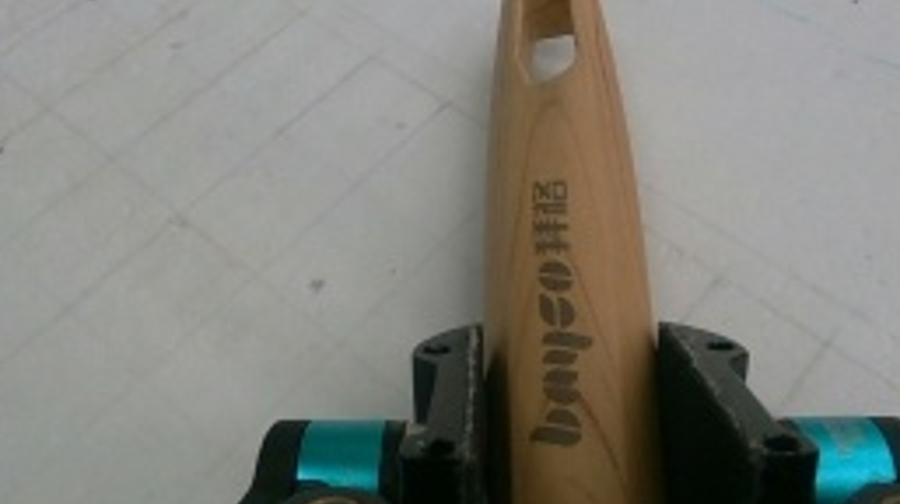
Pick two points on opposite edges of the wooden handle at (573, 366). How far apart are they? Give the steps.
Actual size ~ 1.9 cm
Edge pixels: (489, 370), (650, 363)
Size in the image = sqrt((650 - 489)**2 + (370 - 363)**2) = 161 px
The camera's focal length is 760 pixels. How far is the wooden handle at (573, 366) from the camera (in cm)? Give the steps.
Distance from the camera = focal length * actual size / size in the image = 760 * 1.9 / 161 = 9.0 cm
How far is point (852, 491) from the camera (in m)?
0.074
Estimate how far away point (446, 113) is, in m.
0.139
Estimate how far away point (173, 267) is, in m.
0.126
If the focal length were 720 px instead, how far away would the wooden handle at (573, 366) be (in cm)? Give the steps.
Distance from the camera = focal length * actual size / size in the image = 720 * 1.9 / 161 = 8.5 cm
